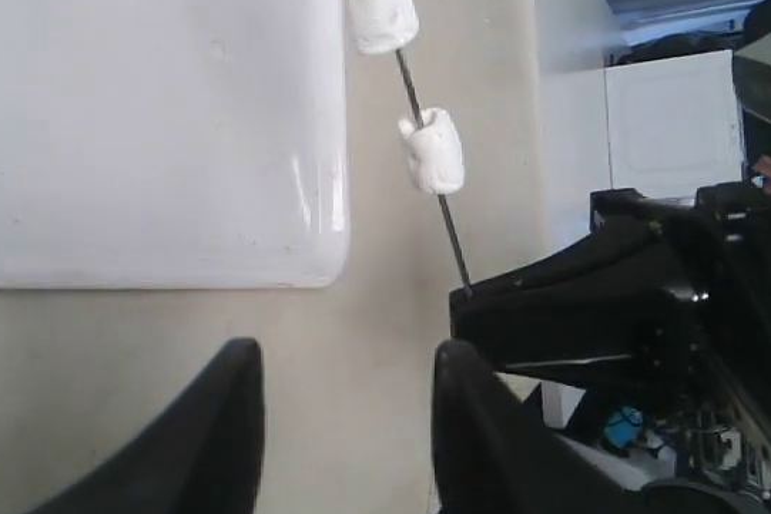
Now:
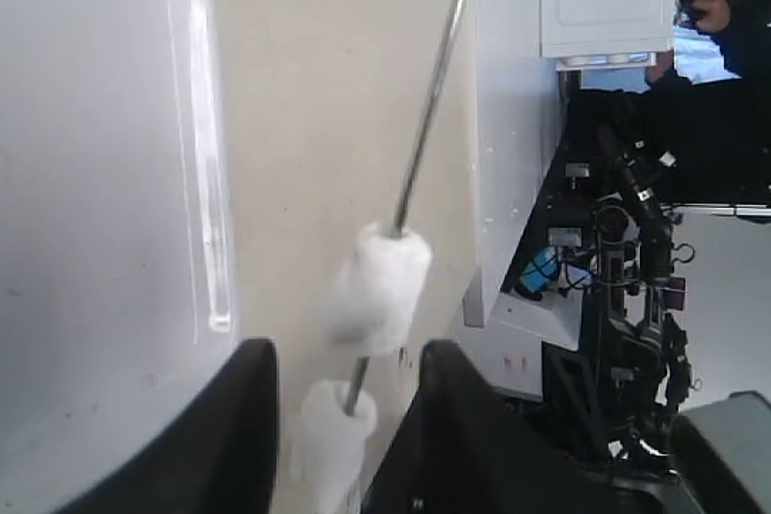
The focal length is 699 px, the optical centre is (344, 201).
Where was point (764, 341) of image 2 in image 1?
out of view
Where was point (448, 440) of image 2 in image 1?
on the gripper
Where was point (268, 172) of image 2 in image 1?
[371, 154]
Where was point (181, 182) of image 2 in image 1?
[314, 119]
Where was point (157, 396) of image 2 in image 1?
[290, 259]
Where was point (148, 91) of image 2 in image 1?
[299, 47]
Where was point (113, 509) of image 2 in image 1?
on the gripper
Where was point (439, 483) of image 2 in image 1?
on the gripper
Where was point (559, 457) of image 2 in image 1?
on the gripper
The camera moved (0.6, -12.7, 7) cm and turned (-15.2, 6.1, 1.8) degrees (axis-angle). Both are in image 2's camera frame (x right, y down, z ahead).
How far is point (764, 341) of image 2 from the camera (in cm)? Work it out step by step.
In image 1: out of view, so can't triangulate
Depth by eye: about 259.9 cm
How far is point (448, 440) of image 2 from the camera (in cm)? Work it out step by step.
In image 1: it moves with the camera, so can't triangulate
Depth by eye: about 9.4 cm
